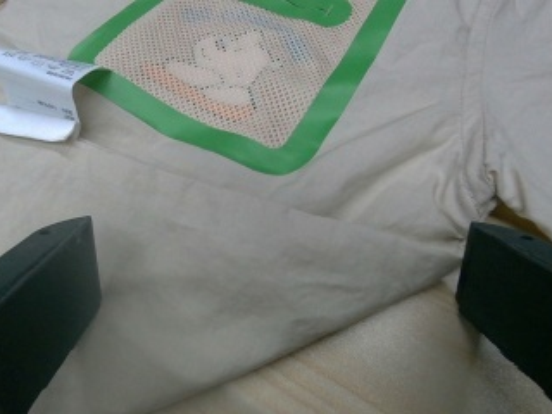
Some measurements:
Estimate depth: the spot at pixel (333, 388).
About 3.5 inches.

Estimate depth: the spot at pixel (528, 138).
About 4.7 inches.

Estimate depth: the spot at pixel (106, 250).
About 3.7 inches.

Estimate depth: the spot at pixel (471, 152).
About 4.5 inches.

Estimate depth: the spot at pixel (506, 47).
About 5.5 inches.

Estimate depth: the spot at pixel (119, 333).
About 3.4 inches.

